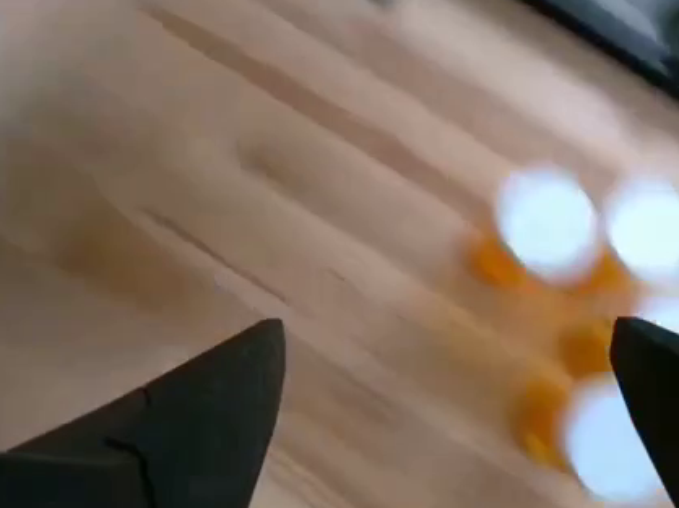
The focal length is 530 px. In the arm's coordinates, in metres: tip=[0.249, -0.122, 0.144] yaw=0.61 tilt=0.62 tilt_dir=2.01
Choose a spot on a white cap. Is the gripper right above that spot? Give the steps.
White cap: pixel (546, 216)
Going straight down, the gripper lands at: (389, 366)
Error right in the picture: about 0.060 m
Error up in the picture: about 0.060 m
Picture right, in the arm's axes = (cos(yaw), sin(yaw)) = (cos(0.61), sin(0.61)) = (0.820, 0.573)
Picture up, in the arm's axes = (-sin(yaw), cos(yaw)) = (-0.573, 0.820)
Move = error right * picture right + error up * picture up = 0.060 * (0.820, 0.573) + 0.060 * (-0.573, 0.820) = (0.015, 0.084) m
Goal = tip + move = (0.249, -0.122) + (0.015, 0.084) = (0.264, -0.038) m
Length of the move = sqrt(0.015^2 + 0.084^2) = 0.085 m
Lined up (within 0.02 m)? 0.085 >= 0.02, so no
